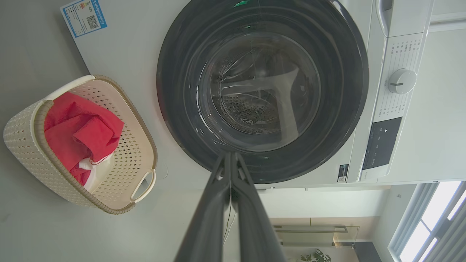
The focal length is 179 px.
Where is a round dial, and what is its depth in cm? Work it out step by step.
Location: (402, 80)
Edge pixels: (399, 94), (404, 68)
Size in the image = sqrt((404 - 399)^2 + (94 - 68)^2) = 26 px
Real size ≈ 5.1 cm
Distance from the camera = focal length * real size / size in the image = 179 * 5.1 / 26 = 35.1 cm
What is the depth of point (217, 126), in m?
0.49
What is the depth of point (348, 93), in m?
0.36
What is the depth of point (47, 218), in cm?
34.5
